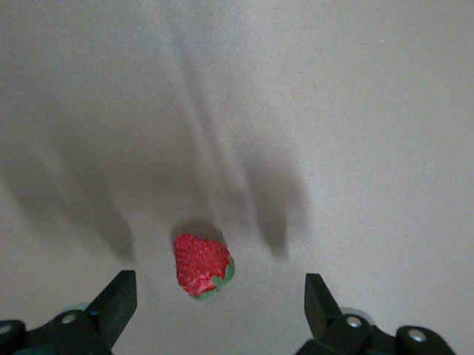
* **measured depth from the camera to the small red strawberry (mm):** 146
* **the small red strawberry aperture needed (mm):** 30
